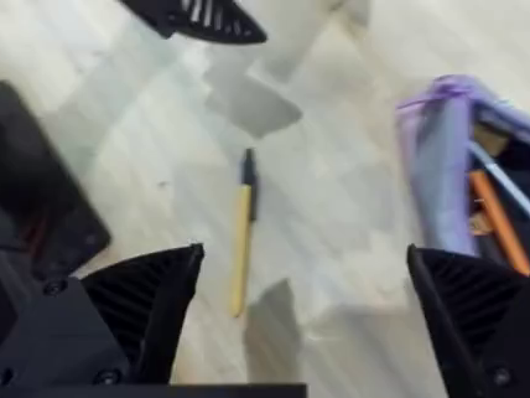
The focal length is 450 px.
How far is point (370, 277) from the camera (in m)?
0.38
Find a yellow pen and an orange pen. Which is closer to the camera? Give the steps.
Yellow pen: at (243, 236), depth ≈ 39.7 cm
Orange pen: at (497, 221), depth ≈ 34.5 cm
Depths: 34.5 < 39.7
Closer: orange pen
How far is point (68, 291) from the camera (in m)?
0.15
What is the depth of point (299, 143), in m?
0.41
